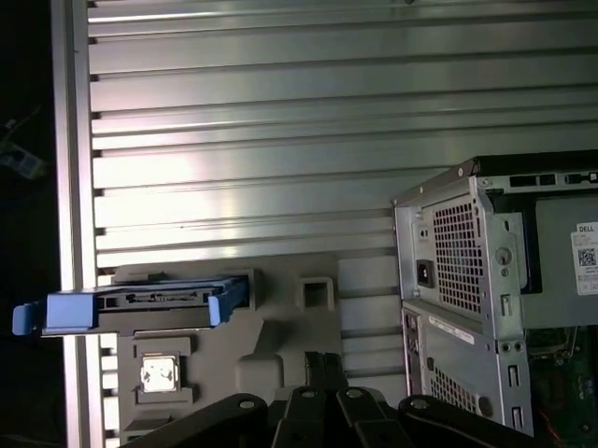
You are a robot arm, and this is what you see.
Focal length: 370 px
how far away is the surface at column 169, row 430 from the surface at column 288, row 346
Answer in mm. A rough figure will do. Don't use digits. two hundred eighty millimetres
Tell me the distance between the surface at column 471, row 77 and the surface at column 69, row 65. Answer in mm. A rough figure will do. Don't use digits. four hundred twenty-one millimetres
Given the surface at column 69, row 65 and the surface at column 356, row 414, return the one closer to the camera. the surface at column 356, row 414
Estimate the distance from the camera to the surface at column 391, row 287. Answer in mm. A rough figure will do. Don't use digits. three hundred seventy-three millimetres
